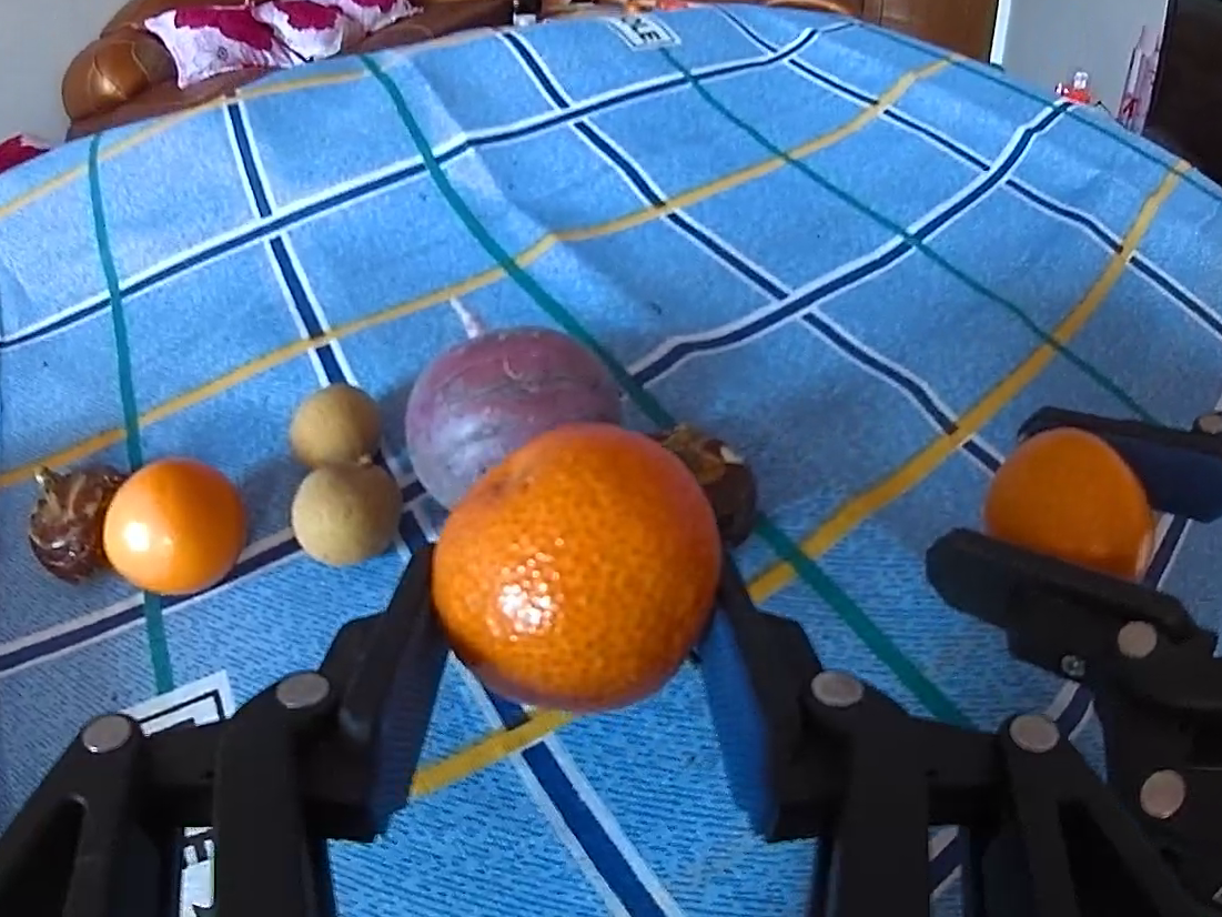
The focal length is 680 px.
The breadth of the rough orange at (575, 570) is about 40 mm.
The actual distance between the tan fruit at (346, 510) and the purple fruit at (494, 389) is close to 48 mm.
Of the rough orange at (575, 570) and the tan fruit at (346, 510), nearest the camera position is the rough orange.
